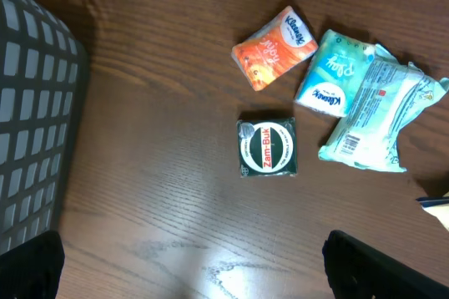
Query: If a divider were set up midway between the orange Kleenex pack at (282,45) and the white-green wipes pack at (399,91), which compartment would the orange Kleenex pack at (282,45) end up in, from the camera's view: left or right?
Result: left
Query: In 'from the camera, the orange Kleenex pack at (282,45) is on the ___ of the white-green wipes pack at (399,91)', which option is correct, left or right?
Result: left
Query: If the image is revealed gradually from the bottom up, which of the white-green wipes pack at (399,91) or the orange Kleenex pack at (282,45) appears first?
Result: the white-green wipes pack
